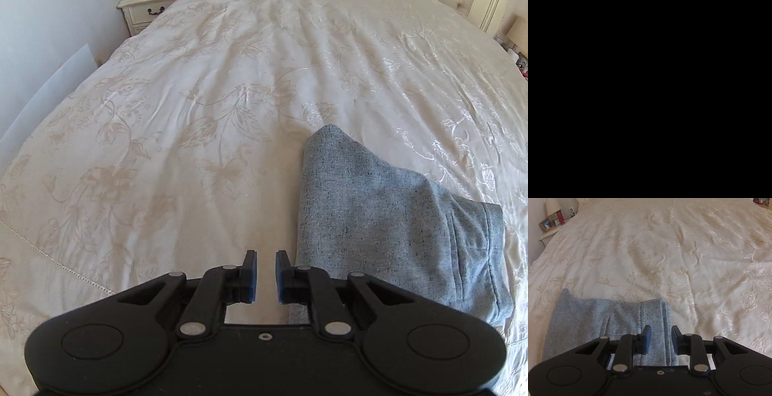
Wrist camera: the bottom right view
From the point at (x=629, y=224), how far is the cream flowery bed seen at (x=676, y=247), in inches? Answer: ~12.4 in
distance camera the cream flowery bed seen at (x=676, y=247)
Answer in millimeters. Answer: ~451 mm
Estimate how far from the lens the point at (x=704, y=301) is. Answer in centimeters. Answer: ~31.6 cm
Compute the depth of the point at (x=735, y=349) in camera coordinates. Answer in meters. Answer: ~0.070 m
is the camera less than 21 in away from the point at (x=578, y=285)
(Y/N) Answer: Y
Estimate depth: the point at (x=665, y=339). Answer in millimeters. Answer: ~263 mm
